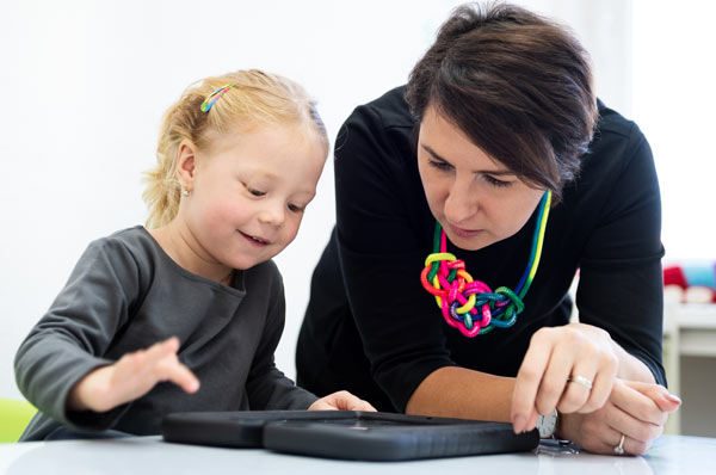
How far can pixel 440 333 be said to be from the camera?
113 centimetres

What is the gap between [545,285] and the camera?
1.21 metres

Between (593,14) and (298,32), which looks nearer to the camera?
(298,32)

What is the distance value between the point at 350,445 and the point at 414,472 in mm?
54

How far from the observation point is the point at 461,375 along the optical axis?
3.33ft

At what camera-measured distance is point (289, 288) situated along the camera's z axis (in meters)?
2.17

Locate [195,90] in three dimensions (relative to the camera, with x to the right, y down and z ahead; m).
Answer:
(-0.24, -0.21, 1.20)

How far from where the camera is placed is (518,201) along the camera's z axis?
1003 mm

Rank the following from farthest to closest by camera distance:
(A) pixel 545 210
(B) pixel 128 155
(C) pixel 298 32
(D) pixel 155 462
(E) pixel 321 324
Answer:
(C) pixel 298 32
(B) pixel 128 155
(E) pixel 321 324
(A) pixel 545 210
(D) pixel 155 462

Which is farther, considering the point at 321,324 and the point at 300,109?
the point at 321,324

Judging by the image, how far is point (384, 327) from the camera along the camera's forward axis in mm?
1126

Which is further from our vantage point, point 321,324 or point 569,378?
point 321,324

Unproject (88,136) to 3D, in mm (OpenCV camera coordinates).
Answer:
(-557, -209, 1700)

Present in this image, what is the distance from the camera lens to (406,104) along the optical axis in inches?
47.2

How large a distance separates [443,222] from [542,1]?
2.03m

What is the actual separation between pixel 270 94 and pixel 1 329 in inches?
30.4

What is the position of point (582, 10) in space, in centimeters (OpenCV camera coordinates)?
(81, -82, 295)

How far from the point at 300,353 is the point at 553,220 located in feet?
1.65

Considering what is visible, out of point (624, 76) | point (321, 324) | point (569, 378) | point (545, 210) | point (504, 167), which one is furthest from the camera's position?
point (624, 76)

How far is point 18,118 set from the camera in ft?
5.13

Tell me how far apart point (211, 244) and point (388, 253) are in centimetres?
25

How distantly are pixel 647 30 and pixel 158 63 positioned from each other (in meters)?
1.81

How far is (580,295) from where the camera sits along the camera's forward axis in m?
1.16
